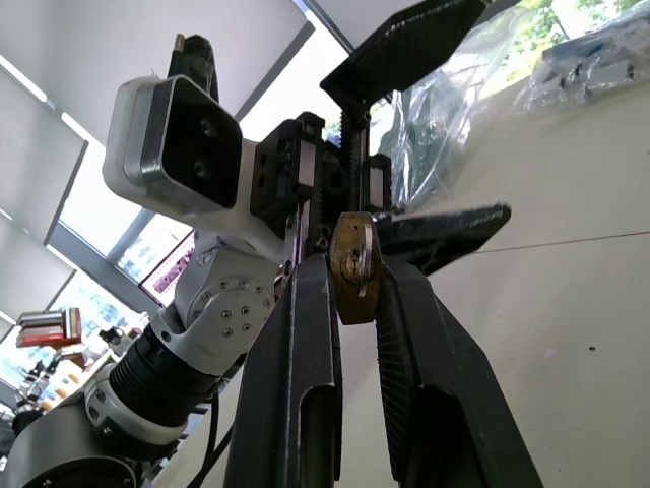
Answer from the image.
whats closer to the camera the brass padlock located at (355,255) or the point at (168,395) The brass padlock located at (355,255)
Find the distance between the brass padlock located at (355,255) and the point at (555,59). Roughly 0.491 m
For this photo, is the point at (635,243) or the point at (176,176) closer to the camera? The point at (176,176)
